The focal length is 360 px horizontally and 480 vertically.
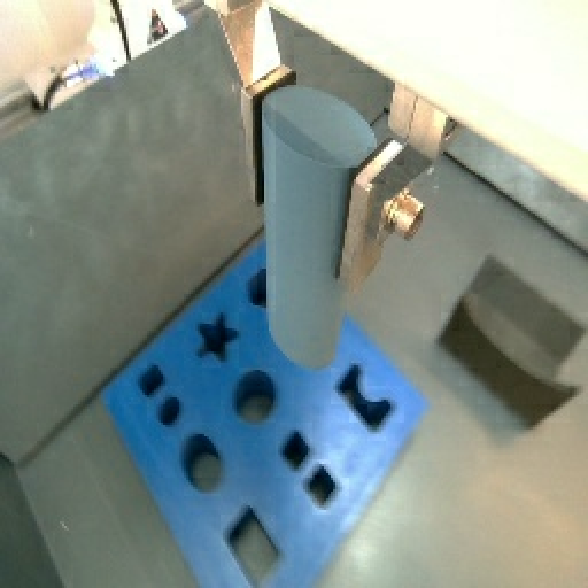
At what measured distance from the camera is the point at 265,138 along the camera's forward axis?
5.21 inches

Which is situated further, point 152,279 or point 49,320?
point 152,279

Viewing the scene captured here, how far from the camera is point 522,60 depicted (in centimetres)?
6.2

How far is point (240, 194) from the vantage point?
0.490m

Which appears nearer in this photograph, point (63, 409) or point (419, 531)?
point (419, 531)

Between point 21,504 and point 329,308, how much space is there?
37.6 cm

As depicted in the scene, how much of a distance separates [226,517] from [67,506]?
0.590ft

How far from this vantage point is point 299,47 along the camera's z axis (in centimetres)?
51.3

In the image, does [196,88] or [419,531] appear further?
[196,88]

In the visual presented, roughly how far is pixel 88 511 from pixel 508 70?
0.431 m

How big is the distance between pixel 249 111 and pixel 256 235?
0.374 m

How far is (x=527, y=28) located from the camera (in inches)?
2.45

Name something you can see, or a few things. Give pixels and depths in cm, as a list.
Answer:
- curved notch (513, 334): 43.2 cm
- flat blue board (368, 469): 32.9 cm

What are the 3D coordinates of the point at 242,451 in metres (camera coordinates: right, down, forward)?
(-0.042, 0.109, 0.336)

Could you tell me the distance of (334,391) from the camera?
0.361 meters

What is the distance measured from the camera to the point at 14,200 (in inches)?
14.18

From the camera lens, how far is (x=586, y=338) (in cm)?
42.2

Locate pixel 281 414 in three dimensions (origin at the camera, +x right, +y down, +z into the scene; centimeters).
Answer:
(-0.6, 8.6, 35.2)
